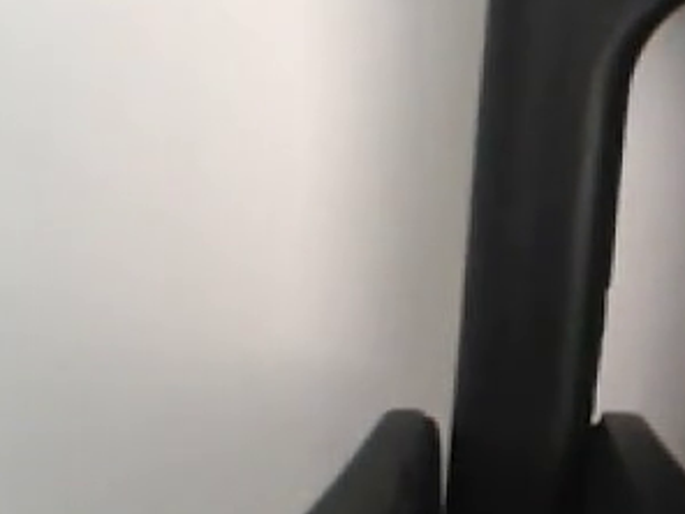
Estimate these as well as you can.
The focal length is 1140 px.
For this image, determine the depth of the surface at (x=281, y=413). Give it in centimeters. approx. 15.4 centimeters
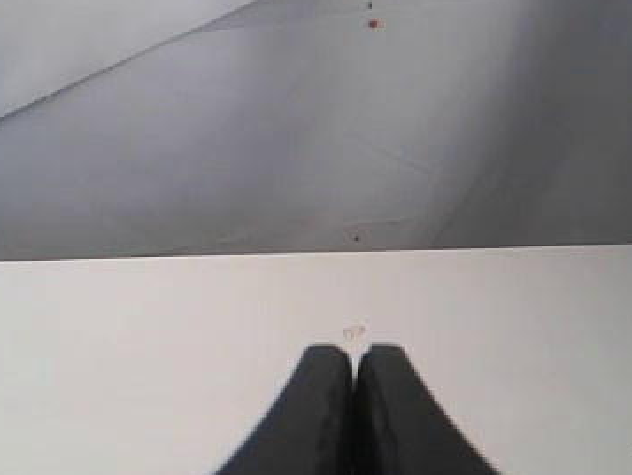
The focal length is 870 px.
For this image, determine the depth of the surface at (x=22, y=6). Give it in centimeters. approx. 93.8 centimeters
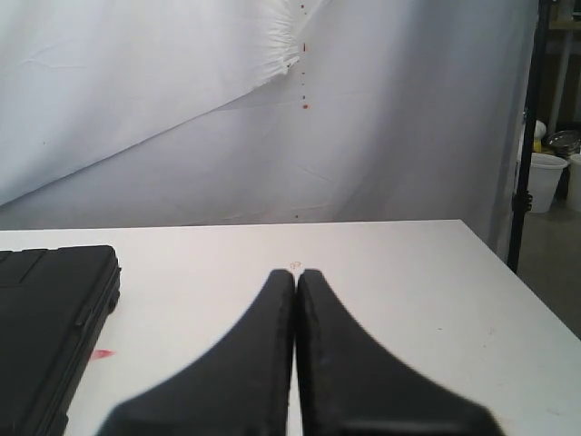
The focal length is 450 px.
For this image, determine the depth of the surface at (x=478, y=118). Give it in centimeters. approx. 101.5 centimeters
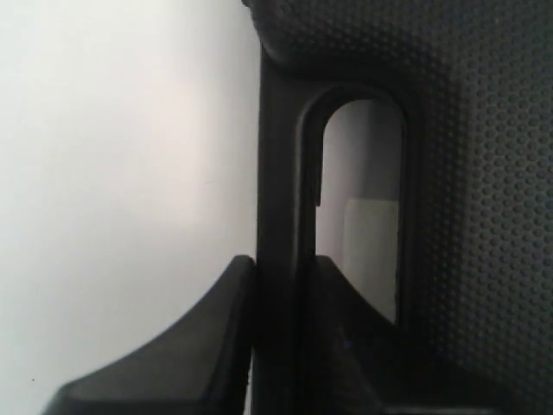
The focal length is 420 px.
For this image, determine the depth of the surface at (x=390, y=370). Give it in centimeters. approx. 6.3 centimeters
